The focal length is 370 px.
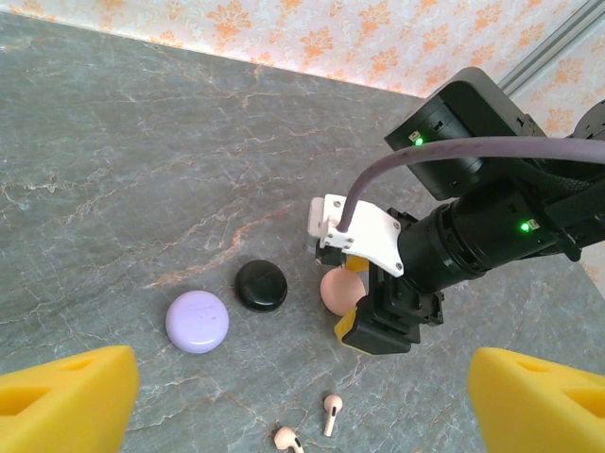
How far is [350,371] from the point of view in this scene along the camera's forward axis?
0.349 metres

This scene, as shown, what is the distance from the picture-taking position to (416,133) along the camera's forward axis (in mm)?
229

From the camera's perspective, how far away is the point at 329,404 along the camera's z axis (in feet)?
1.027

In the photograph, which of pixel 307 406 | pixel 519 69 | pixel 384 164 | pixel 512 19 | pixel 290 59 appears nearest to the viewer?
pixel 384 164

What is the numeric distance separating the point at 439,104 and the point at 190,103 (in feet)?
0.996

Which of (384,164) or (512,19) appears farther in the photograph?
(512,19)

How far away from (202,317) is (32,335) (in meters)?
0.114

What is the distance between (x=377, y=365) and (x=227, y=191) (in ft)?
0.765

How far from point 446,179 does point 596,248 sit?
65.8 cm

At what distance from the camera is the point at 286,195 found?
0.426 metres

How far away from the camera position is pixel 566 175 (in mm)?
199

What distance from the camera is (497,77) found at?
789 mm

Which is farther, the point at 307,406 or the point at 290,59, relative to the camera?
the point at 290,59

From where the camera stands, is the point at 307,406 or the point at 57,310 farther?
the point at 307,406

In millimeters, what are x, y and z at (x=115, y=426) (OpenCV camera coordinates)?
(-41, 45, 83)

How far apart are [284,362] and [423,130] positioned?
0.221 m

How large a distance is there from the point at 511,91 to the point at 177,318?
2.739 feet

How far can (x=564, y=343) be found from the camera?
52.5 centimetres

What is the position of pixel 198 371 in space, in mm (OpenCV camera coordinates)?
(-77, 112, 289)

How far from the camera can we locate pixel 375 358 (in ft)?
1.210

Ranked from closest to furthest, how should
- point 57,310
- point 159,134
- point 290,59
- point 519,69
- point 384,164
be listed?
1. point 384,164
2. point 57,310
3. point 159,134
4. point 290,59
5. point 519,69

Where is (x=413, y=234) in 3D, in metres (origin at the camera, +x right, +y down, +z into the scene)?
(0.089, 0.006, 0.287)

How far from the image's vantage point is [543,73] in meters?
0.753
